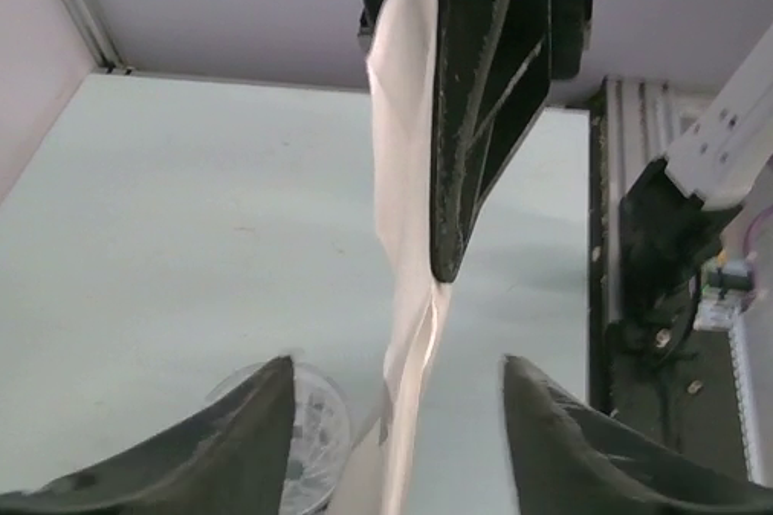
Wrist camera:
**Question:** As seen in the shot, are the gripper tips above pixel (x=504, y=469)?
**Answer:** yes

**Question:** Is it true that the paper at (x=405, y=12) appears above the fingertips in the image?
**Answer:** yes

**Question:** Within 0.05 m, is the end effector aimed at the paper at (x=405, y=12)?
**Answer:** no

